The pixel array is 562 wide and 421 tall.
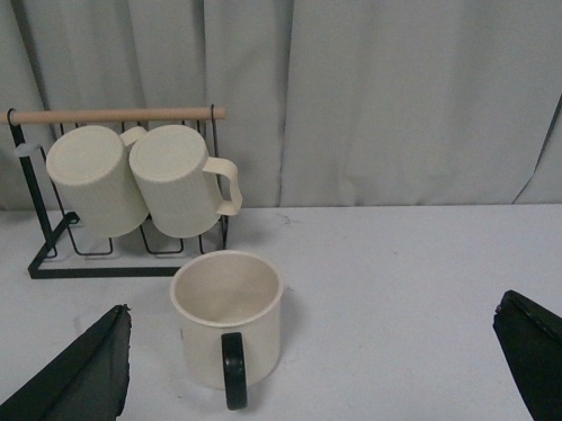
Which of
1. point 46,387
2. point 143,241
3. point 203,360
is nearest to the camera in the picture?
point 46,387

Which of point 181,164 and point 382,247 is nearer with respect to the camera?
point 181,164

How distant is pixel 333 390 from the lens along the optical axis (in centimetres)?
38.6

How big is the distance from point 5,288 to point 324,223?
0.394 meters

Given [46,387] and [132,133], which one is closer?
[46,387]

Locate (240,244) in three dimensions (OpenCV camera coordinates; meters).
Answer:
(-0.051, 0.043, 0.561)

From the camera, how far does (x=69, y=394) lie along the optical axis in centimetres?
7.2

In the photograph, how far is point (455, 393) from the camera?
15.22 inches

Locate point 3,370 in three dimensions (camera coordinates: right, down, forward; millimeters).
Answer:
(-251, 146, 392)

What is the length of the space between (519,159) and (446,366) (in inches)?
12.53

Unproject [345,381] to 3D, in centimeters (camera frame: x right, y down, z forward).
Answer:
(5.6, 14.9, 39.4)

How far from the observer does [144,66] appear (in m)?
0.494

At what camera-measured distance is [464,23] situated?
1.601 feet

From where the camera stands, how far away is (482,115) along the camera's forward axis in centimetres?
55.2

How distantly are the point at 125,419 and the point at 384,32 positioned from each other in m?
0.454

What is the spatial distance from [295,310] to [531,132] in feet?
1.207

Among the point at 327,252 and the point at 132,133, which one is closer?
the point at 132,133

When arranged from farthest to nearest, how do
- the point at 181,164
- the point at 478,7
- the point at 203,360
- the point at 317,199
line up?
the point at 317,199, the point at 478,7, the point at 181,164, the point at 203,360

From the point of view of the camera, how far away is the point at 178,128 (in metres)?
0.438

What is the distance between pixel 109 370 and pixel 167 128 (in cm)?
37.9

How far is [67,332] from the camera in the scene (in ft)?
1.420

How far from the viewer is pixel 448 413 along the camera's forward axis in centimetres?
37.0
